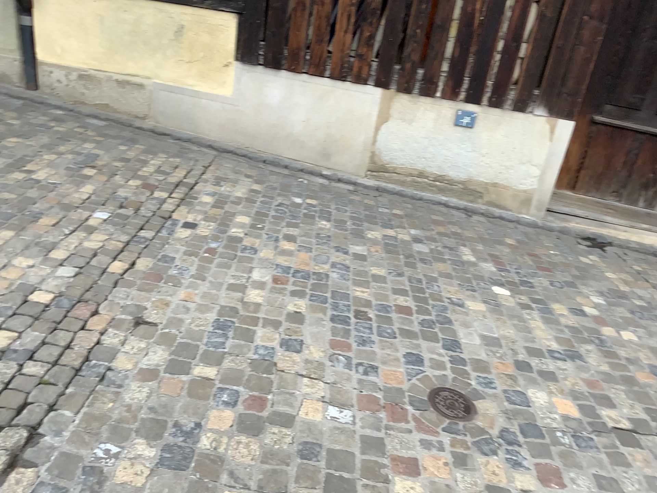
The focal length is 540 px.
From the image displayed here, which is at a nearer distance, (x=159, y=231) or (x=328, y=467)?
(x=328, y=467)

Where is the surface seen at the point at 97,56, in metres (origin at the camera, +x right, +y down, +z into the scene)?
(-1.81, -1.52, 4.36)

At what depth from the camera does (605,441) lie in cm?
206

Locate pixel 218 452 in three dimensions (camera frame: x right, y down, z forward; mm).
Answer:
(-328, 640, 1701)

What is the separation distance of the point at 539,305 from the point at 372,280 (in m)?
0.95

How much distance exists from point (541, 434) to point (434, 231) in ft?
6.42

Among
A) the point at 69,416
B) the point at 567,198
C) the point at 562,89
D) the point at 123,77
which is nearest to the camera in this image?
the point at 69,416

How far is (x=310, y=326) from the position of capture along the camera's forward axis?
96.1 inches

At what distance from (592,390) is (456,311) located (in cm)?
72

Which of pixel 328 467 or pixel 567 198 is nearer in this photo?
pixel 328 467

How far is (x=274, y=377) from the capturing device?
2.07m

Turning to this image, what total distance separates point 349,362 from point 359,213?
1779 mm

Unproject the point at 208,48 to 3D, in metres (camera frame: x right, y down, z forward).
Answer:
(-0.89, -1.54, 4.22)

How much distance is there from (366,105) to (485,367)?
251 centimetres

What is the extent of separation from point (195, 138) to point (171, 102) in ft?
1.11

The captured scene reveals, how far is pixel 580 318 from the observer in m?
2.96

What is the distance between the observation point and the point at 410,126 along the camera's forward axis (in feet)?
14.0

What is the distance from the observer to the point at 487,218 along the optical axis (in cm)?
429

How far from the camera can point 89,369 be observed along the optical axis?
1924mm

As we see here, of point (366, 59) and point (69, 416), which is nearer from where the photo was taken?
point (69, 416)

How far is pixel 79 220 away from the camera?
9.47 ft

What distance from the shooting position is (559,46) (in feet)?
12.9

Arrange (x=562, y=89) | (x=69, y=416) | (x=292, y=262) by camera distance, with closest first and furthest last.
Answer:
(x=69, y=416) → (x=292, y=262) → (x=562, y=89)
